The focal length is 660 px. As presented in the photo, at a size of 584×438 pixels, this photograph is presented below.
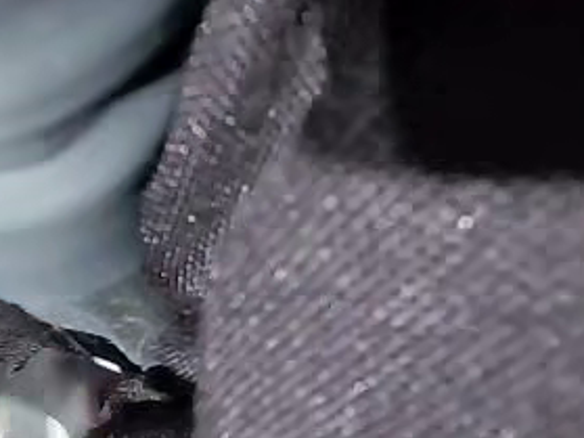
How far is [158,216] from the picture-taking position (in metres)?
0.064

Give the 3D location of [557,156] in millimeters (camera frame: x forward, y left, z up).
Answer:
(49, -19, 4)

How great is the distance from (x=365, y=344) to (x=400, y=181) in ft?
0.044

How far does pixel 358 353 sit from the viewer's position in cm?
5.3

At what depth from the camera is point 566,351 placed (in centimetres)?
4.8

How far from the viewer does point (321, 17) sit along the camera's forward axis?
0.188 feet

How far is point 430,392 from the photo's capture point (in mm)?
51

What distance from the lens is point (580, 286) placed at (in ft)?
0.156

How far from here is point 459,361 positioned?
51 mm

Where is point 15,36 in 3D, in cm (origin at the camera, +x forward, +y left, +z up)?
(5.5, 2.2, 1.5)

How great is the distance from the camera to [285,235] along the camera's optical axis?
0.183 ft

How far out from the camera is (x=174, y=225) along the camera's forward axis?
0.208 ft

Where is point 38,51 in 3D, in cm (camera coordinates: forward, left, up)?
(5.6, 2.1, 1.4)

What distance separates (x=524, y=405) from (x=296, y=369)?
1.9 centimetres
